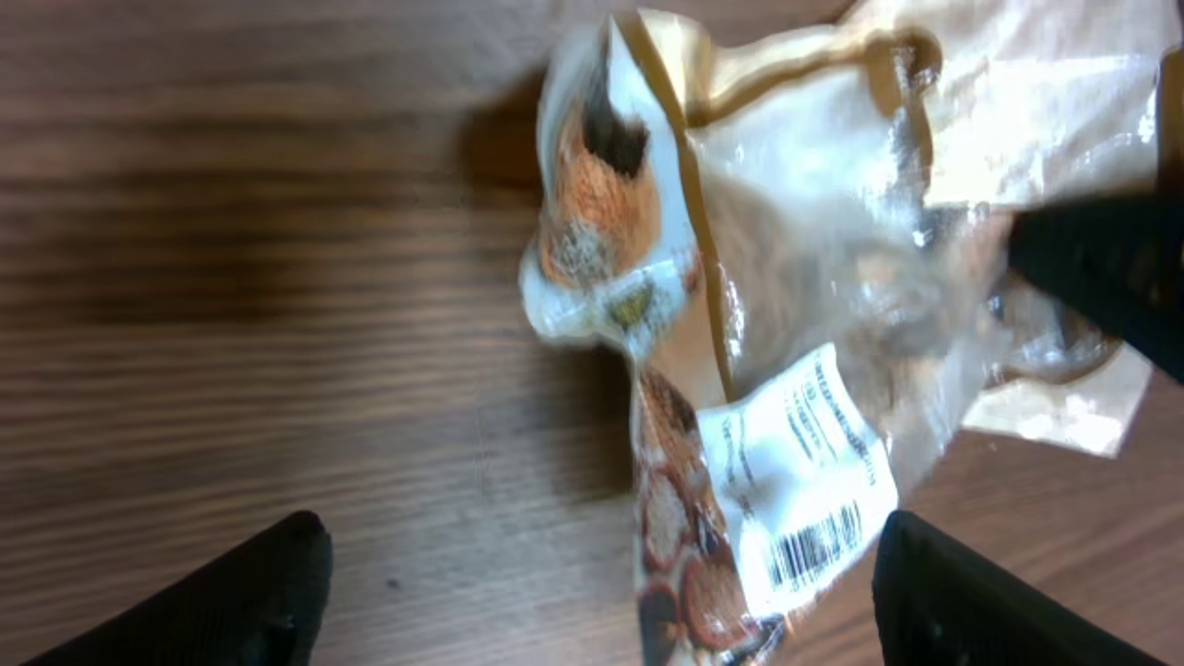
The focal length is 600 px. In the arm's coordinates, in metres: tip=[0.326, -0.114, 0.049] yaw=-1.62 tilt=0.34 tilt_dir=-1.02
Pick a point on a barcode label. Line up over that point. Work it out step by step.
Barcode label: pixel (807, 552)
Spot straight below the gripper: (524, 411)
Gap right in the picture ≈ 0.028 m
Gap up in the picture ≈ 0.004 m
Picture right, in the arm's axes = (cos(yaw), sin(yaw)) = (cos(-1.62), sin(-1.62)) = (-0.049, -0.999)
Picture up, in the arm's axes = (-sin(yaw), cos(yaw)) = (0.999, -0.049)
Move = gap right × picture right + gap up × picture up = 0.028 × (-0.049, -0.999) + 0.004 × (0.999, -0.049) = (0.003, -0.028) m
New position = tip + move = (0.326, -0.114) + (0.003, -0.028) = (0.329, -0.142) m
Length of the move = √(0.003² + (-0.028)²) = 0.028 m
Lined up before the move (within 0.02 m)? 0.028 ≥ 0.02, so no
